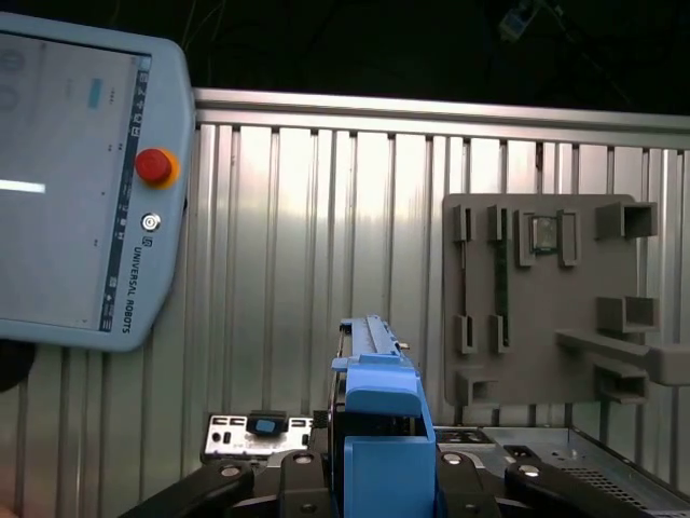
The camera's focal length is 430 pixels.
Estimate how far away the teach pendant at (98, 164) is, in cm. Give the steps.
Actual size: about 29.8 cm
Edge pixels: (98, 28), (98, 350)
Size in pixels = 350 - 28 = 322 px
Distance = focal length * actual size / size in pixels = 430 * 29.8 / 322 = 39.8 cm
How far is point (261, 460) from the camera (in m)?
0.303
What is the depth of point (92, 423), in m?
0.419
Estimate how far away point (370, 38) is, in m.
1.270
